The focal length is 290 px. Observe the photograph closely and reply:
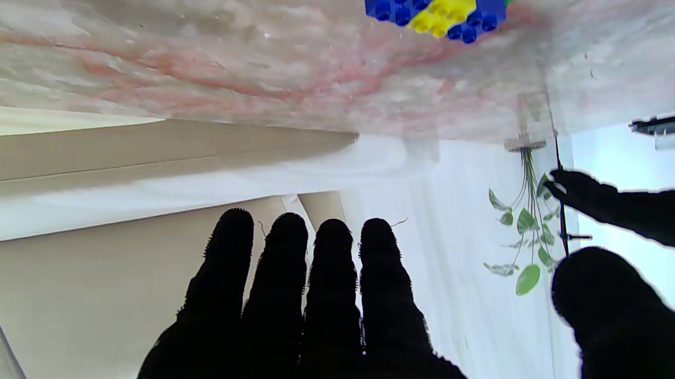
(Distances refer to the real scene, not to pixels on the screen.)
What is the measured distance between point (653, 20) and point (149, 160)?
0.594 metres

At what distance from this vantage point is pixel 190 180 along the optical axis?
43.1cm

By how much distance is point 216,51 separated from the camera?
0.276 meters

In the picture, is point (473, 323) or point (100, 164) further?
point (473, 323)

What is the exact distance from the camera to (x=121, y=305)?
0.383 metres

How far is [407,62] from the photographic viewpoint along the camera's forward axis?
326mm

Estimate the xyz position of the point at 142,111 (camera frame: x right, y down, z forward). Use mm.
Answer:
(-275, -110, 405)

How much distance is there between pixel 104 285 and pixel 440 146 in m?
0.704

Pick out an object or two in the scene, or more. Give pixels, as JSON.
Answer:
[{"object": "hanging plant", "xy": [524, 234]}]

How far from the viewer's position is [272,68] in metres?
0.316

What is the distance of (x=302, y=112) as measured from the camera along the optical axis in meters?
0.456

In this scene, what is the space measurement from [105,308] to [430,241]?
0.597 m

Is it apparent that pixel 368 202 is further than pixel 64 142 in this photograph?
Yes

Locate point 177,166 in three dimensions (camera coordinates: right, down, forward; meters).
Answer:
(-0.235, -0.034, 0.425)

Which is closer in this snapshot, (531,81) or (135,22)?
(135,22)

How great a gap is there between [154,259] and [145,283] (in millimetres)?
34

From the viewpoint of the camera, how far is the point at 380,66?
330 mm

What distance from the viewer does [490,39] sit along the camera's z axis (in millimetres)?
292
